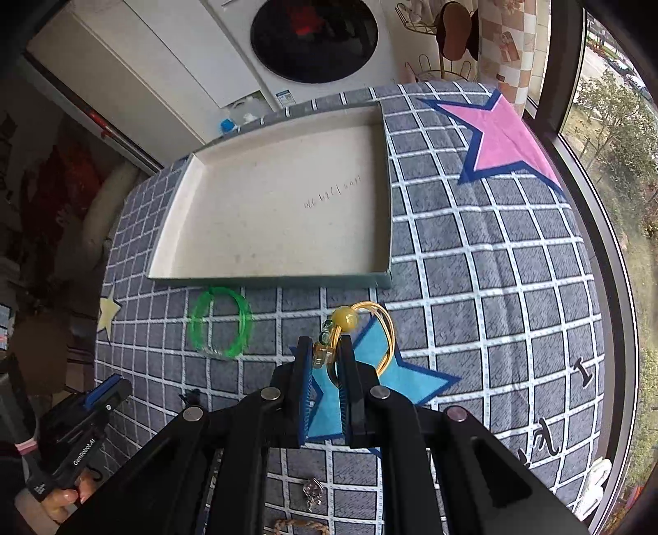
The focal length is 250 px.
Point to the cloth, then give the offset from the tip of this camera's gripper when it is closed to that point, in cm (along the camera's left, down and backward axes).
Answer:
[473,255], offset (-12.6, -5.8, -5.6)

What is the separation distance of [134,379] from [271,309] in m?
0.264

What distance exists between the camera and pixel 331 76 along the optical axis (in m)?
0.818

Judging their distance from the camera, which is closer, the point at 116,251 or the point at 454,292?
the point at 454,292

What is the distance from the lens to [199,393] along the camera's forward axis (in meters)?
0.233

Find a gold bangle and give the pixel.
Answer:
(376, 338)

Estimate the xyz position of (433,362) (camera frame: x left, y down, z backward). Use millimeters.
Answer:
(-86, 62, -174)

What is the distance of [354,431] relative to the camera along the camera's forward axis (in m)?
0.061

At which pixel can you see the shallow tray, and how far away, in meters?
[263, 280], 0.212 meters

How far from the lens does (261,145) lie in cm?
31.0

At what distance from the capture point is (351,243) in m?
0.223

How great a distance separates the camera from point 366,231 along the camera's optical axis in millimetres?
221

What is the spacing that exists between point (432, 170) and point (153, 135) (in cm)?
106.4

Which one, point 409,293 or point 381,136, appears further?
point 381,136

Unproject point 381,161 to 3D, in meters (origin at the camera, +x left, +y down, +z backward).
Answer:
(-0.061, -0.125, -0.239)

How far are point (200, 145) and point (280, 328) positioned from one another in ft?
3.269

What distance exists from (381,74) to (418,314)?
1.130 metres

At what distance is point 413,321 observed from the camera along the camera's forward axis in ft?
0.621

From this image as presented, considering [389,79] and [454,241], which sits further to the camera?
[389,79]

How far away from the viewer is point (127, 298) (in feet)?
1.093
